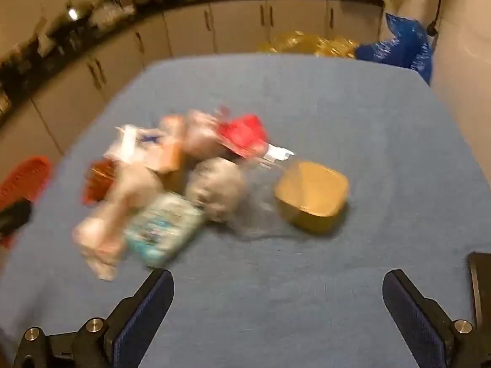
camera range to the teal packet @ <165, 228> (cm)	25.1
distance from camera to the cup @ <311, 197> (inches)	10.3
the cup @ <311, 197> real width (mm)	77
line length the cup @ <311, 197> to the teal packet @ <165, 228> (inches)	6.1
